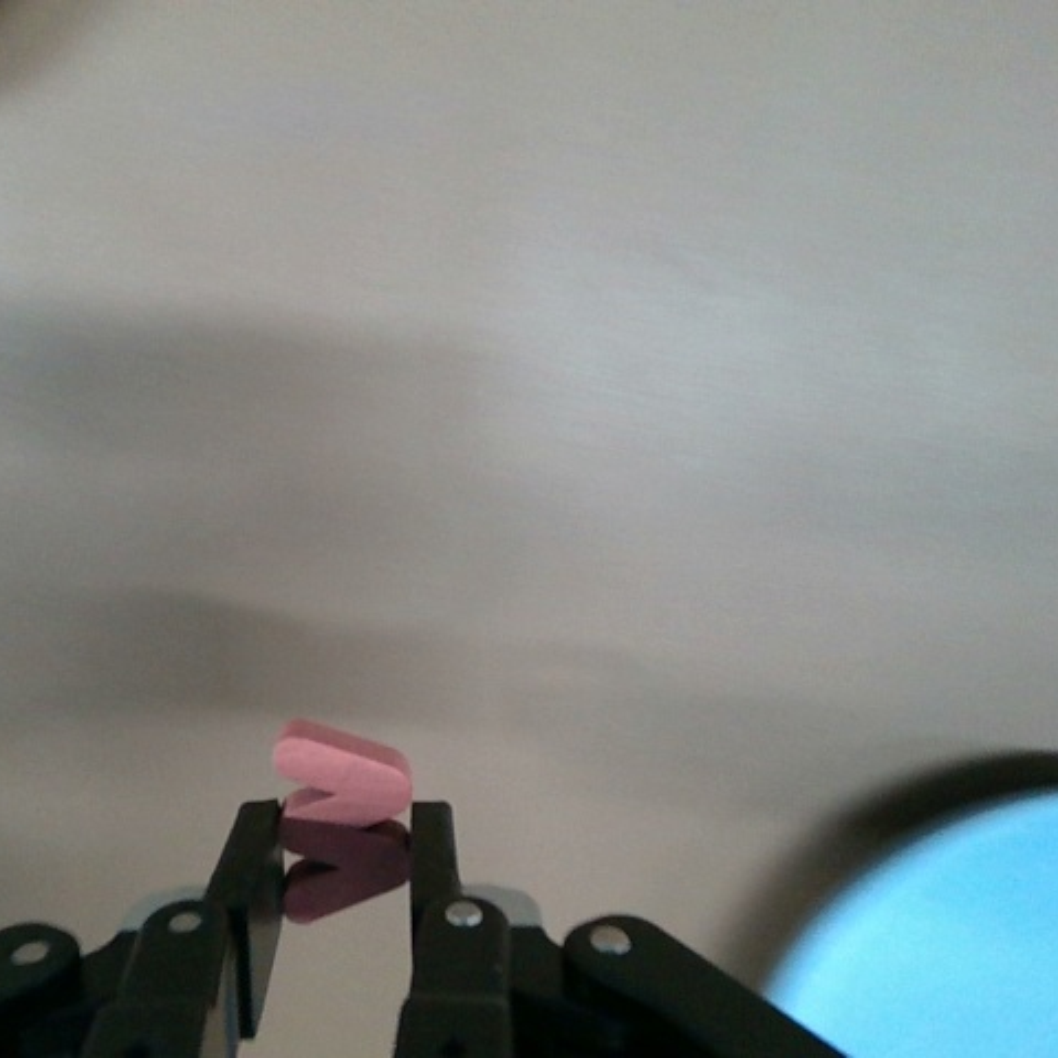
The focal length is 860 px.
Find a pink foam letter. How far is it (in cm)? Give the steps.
Location: (342, 776)
Edge pixels: (275, 767), (410, 784)
Size in the image = sqrt((410 - 275)^2 + (784 - 767)^2) = 136 px
Actual size: about 2.3 cm
Depth = focal length * actual size / size in the image = 860 * 2.3 / 136 = 14.5 cm
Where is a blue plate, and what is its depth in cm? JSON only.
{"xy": [957, 935], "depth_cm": 26.0}
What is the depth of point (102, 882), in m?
0.270
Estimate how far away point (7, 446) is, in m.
0.244
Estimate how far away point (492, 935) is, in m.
0.112
